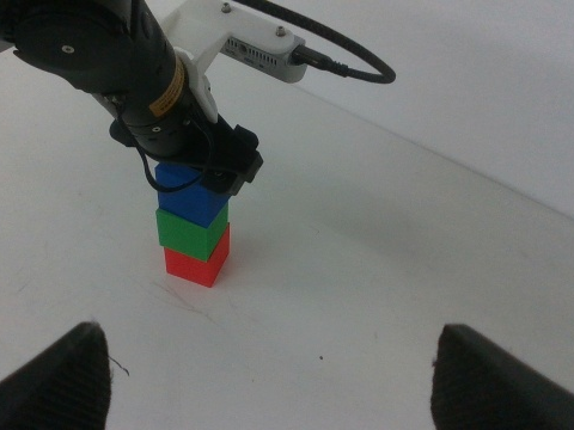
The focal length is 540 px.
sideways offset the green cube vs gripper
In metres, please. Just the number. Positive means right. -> -0.061
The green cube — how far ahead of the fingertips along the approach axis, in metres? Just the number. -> 0.362
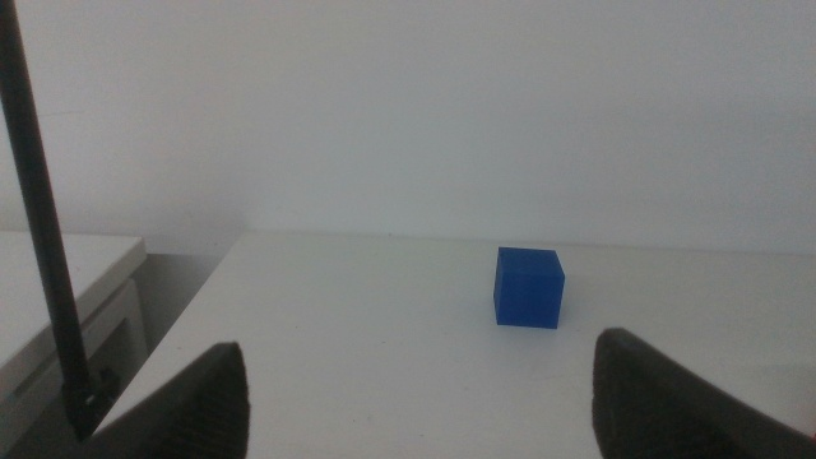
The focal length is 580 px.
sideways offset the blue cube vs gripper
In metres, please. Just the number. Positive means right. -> 0.098
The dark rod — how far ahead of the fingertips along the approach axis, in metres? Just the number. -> 0.287
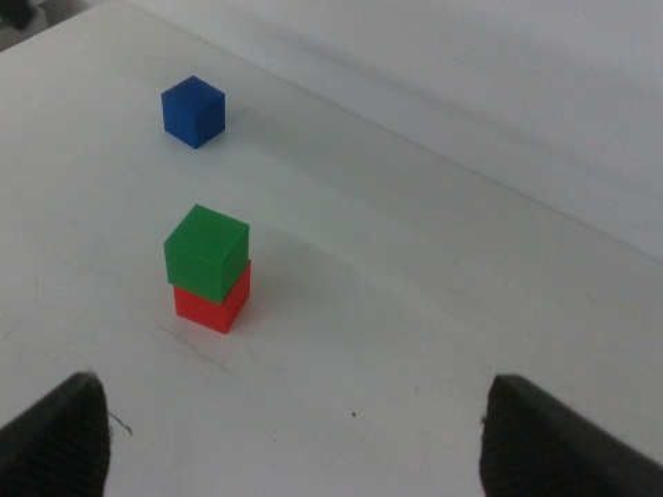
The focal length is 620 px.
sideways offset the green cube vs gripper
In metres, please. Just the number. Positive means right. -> -0.054
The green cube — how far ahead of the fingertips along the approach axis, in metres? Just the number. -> 0.361
